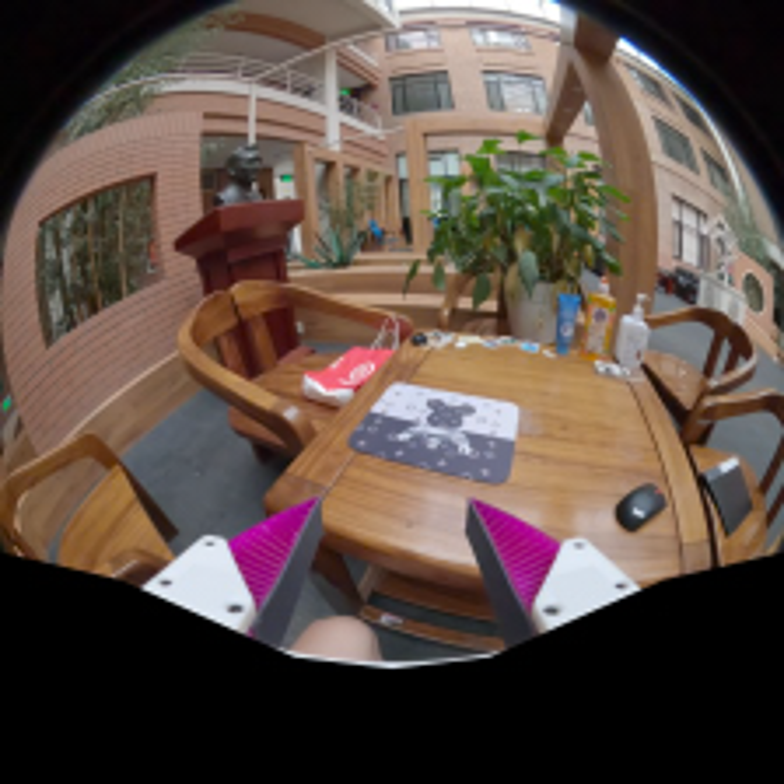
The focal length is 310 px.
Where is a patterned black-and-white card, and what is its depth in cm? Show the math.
Location: (456, 435)
Endpoints: (366, 416), (513, 446)
Apparent size = √((513 − 366)² + (446 − 416)²) = 150 px
True size ≈ 25.4 cm
Distance from the camera = focal length × true size / apparent size = 310 × 25.4 / 150 = 52.5 cm
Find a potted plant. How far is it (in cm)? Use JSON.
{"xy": [537, 229], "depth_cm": 100.9}
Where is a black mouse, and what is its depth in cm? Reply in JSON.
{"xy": [631, 509], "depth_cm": 28.0}
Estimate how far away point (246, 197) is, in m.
1.329
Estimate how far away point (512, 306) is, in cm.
113.8
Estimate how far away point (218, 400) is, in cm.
175.7
